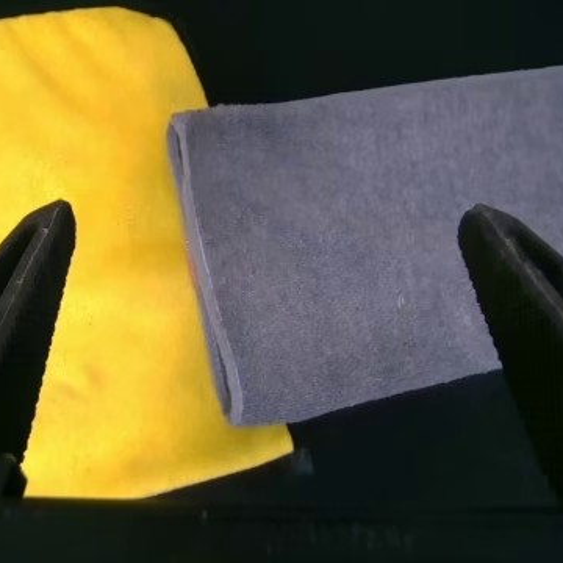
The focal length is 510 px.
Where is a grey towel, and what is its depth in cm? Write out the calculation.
Pixel: (330, 182)
Edge pixels: (414, 85), (472, 373)
Size in the image = √((472 − 414)² + (373 − 85)²) = 294 px
True size ≈ 18.2 cm
Depth = focal length × true size / size in the image = 510 × 18.2 / 294 = 31.6 cm
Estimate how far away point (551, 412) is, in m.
0.094
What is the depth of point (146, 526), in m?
0.053
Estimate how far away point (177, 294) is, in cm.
27.1
